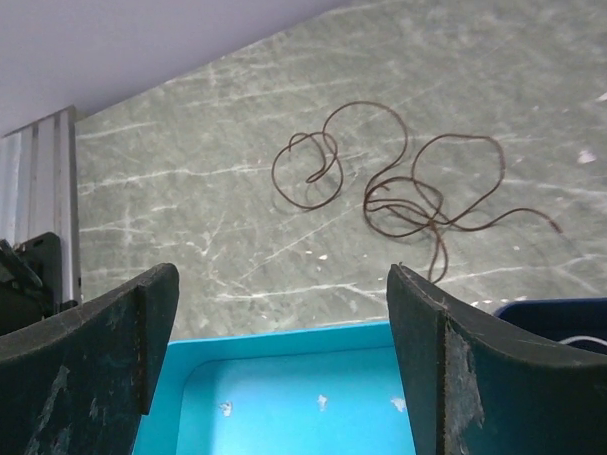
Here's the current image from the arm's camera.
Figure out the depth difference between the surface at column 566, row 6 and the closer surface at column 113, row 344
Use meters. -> With the surface at column 113, row 344 set to zero depth, the surface at column 566, row 6 sits at 0.336 meters.
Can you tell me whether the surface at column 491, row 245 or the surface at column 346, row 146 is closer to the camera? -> Of the surface at column 346, row 146 and the surface at column 491, row 245, the one nearer the lens is the surface at column 491, row 245.
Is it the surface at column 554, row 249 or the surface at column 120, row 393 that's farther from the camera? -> Seen from the camera, of the surface at column 554, row 249 and the surface at column 120, row 393 the further one is the surface at column 554, row 249.
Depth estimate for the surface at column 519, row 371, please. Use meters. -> In this image, the depth of the surface at column 519, row 371 is roughly 0.061 meters.
